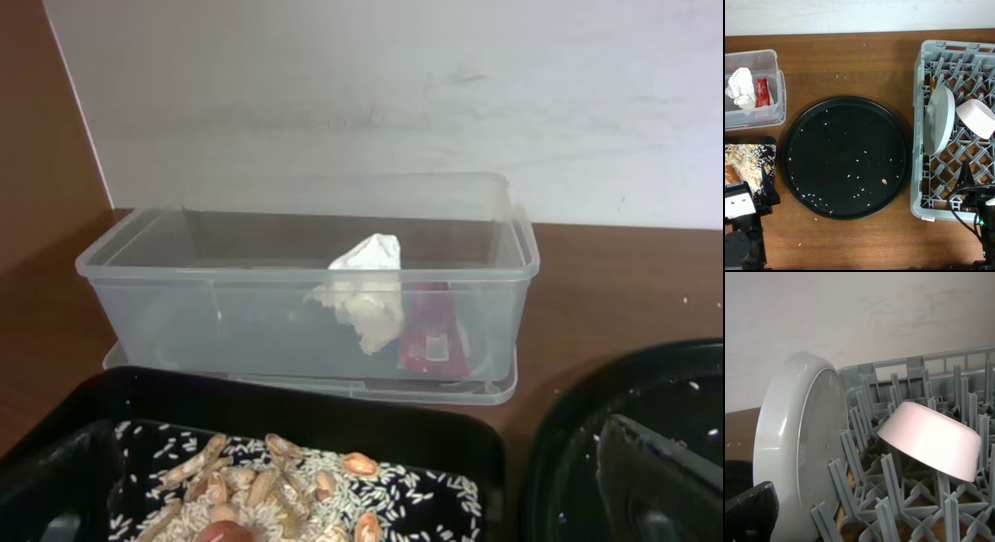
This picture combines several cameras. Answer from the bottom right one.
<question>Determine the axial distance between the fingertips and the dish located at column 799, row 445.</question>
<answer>Depth-wise, along the approach, the dish located at column 799, row 445 lies in front of the fingers by 9.8 cm.</answer>
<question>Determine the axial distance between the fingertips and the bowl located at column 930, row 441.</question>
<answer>Depth-wise, along the approach, the bowl located at column 930, row 441 lies in front of the fingers by 13.0 cm.</answer>
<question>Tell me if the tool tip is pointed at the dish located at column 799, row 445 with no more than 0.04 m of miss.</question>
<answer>no</answer>
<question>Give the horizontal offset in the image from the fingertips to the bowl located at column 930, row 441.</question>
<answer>The left/right displacement of the bowl located at column 930, row 441 relative to the tool tip is 3.8 cm right.</answer>
